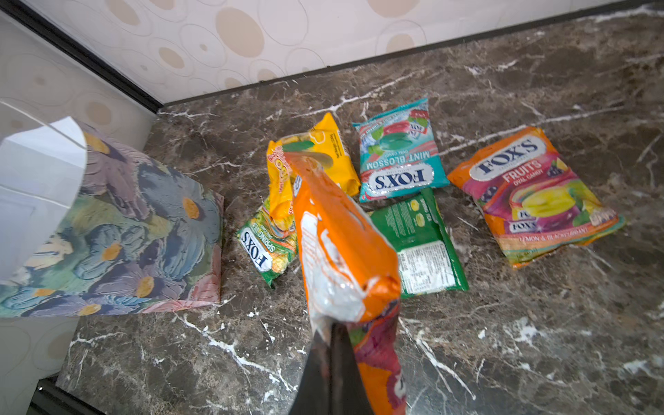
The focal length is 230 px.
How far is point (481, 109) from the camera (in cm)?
37.6
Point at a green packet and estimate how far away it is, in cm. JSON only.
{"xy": [409, 222], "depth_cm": 33.3}
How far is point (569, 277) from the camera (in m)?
0.277
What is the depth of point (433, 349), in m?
0.301
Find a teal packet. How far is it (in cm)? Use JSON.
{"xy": [399, 160], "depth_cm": 36.1}
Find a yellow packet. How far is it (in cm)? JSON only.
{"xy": [321, 141], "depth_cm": 38.2}
